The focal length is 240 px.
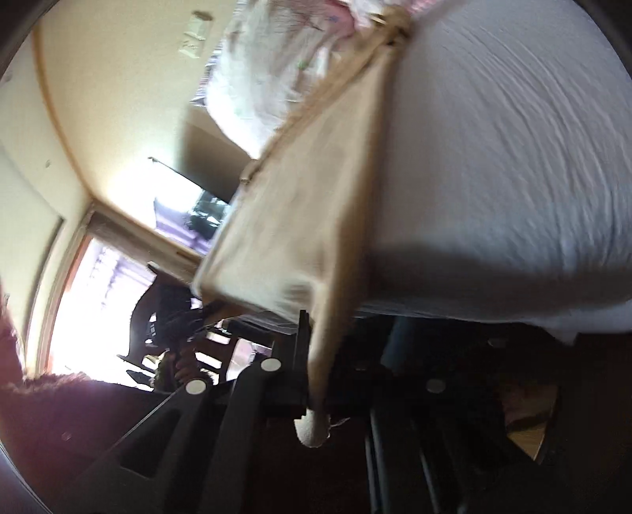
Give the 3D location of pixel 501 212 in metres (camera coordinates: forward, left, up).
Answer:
(0.047, -0.047, 0.012)

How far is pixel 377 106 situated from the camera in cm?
11.5

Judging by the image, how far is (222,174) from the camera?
3.623 ft

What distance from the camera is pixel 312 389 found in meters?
0.075

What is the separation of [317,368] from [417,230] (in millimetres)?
56

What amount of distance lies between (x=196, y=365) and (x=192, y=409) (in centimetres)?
41.3

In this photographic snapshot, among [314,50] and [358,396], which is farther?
[314,50]

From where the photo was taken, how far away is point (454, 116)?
2.78 inches

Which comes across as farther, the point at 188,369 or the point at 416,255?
the point at 188,369

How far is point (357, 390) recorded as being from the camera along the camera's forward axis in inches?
2.80

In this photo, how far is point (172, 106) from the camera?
2.506 feet

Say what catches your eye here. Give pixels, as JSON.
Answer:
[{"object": "TV screen", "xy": [194, 213]}]

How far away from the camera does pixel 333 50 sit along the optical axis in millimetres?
347

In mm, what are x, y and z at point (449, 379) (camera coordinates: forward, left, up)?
(66, -46, -41)

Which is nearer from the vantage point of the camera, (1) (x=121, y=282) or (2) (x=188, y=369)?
(2) (x=188, y=369)

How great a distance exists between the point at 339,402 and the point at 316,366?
0.015 meters

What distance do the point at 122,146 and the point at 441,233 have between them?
1842 mm

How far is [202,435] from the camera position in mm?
50
